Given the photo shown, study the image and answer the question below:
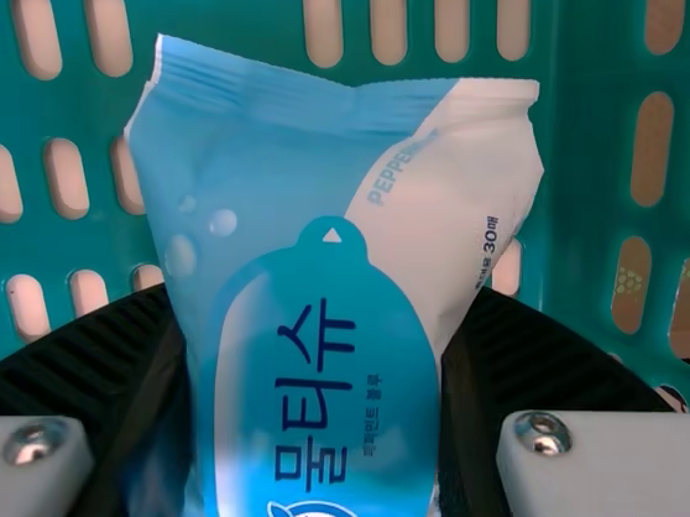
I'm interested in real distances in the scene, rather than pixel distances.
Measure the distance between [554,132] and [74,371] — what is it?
133mm

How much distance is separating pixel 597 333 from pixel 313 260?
3.63 inches

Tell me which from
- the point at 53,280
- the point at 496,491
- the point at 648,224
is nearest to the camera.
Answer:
the point at 496,491

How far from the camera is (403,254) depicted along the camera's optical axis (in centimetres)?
8.8

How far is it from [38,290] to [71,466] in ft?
0.313

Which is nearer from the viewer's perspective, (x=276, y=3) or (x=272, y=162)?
(x=272, y=162)

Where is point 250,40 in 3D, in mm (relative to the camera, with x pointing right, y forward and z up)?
(-25, 127, 58)

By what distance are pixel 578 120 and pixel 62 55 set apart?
0.452ft

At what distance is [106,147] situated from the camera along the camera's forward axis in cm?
13.1

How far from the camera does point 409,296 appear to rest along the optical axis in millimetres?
89

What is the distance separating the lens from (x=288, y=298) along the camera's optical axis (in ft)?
0.285

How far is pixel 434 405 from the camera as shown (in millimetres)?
92

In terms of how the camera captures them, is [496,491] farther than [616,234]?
No

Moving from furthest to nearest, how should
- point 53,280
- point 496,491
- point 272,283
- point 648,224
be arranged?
point 53,280 → point 648,224 → point 272,283 → point 496,491

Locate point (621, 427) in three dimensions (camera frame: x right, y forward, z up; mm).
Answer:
(38, 65, -23)

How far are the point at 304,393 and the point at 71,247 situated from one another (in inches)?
3.54

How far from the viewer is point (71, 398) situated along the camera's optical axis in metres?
0.079

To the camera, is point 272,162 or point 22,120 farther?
point 22,120

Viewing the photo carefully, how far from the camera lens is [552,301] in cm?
15.0

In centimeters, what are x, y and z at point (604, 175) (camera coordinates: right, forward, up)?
(6.8, 12.3, 2.2)

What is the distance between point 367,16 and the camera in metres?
0.128

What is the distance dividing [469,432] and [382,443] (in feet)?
0.076

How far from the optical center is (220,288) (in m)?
0.088
